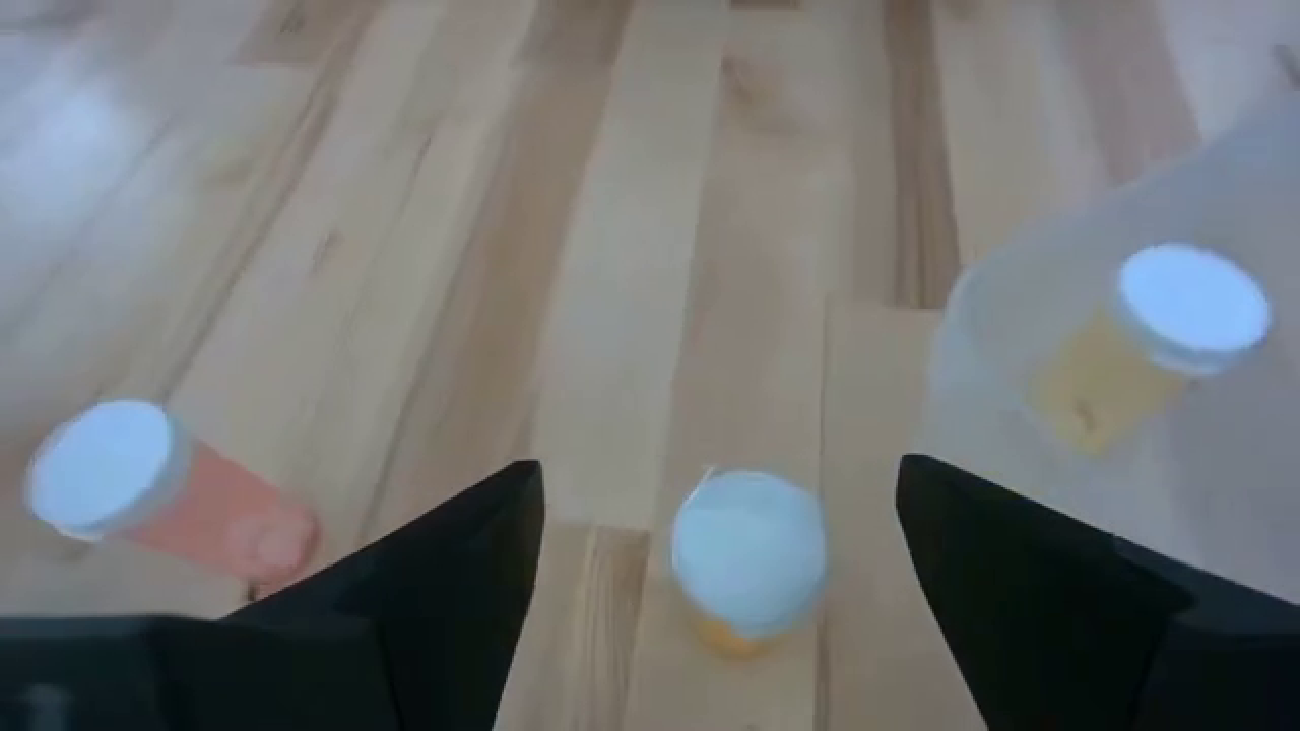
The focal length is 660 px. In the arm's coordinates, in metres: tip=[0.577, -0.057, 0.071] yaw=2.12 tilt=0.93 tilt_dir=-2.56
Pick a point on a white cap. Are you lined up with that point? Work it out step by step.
White cap: pixel (750, 553)
Spot straight below the gripper: (715, 498)
Error right in the picture: about 0.006 m
Error up in the picture: about -0.009 m
Picture right, in the arm's axes = (cos(yaw), sin(yaw)) = (cos(2.12), sin(2.12)) = (-0.522, 0.853)
Picture up, in the arm's axes = (-sin(yaw), cos(yaw)) = (-0.853, -0.522)
Move = error right * picture right + error up * picture up = 0.006 * (-0.522, 0.853) + (-0.009) * (-0.853, -0.522) = (0.005, 0.010) m
Target = tip + move = (0.577, -0.057) + (0.005, 0.010) = (0.582, -0.047) m
Distance to move = sqrt(0.005^2 + 0.010^2) = 0.011 m
Lined up (within 0.02 m)? 0.011 < 0.02, so yes
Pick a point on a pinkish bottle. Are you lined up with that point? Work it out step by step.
Pinkish bottle: pixel (151, 490)
Spot straight below the gripper: (715, 498)
Error right in the picture: about -0.106 m
Error up in the picture: about 0.005 m
Picture right, in the arm's axes = (cos(yaw), sin(yaw)) = (cos(2.12), sin(2.12)) = (-0.522, 0.853)
Picture up, in the arm's axes = (-sin(yaw), cos(yaw)) = (-0.853, -0.522)
Move = error right * picture right + error up * picture up = -0.106 * (-0.522, 0.853) + 0.005 * (-0.853, -0.522) = (0.051, -0.093) m
Target = tip + move = (0.577, -0.057) + (0.051, -0.093) = (0.628, -0.150) m
Distance to move = sqrt(0.051^2 + (-0.093)^2) = 0.106 m
Lined up (within 0.02 m)? 0.106 >= 0.02, so no
